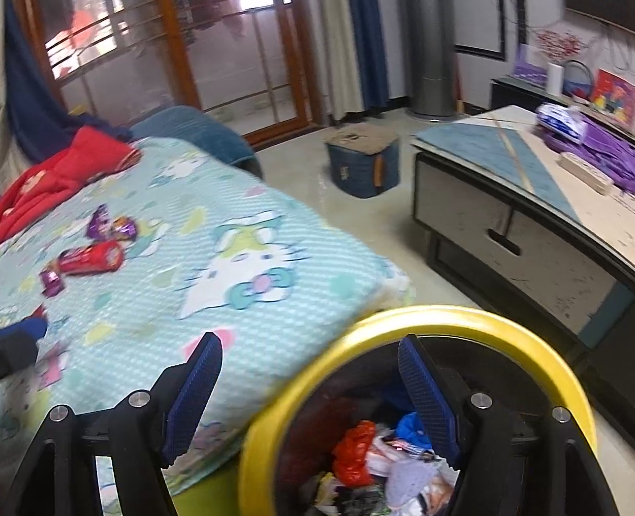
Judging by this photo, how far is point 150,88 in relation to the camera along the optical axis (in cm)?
141.0

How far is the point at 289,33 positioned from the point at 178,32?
75.6cm

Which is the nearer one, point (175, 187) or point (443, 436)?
point (443, 436)

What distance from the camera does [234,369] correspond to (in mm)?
168

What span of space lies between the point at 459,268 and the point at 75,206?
100.2cm

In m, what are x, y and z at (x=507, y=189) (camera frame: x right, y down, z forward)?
(0.398, -0.144, 0.531)

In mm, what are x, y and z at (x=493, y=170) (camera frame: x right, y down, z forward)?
(389, -194, 565)

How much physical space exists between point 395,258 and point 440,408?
3.156 ft

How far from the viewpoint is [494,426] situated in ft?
0.194

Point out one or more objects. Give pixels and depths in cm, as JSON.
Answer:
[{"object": "red crumpled wrapper", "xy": [352, 452], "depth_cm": 29.4}, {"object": "yellow-rimmed bin", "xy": [416, 437], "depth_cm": 32.3}]

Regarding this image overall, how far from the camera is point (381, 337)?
241 mm

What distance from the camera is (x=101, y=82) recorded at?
1.196 metres

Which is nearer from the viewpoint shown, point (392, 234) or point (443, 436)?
point (443, 436)

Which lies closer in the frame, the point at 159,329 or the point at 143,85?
the point at 159,329

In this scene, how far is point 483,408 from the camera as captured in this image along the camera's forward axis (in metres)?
0.066

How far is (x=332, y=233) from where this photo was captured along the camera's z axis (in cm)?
25.4

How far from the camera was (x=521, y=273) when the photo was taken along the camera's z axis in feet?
1.974

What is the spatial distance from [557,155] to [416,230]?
0.603 m
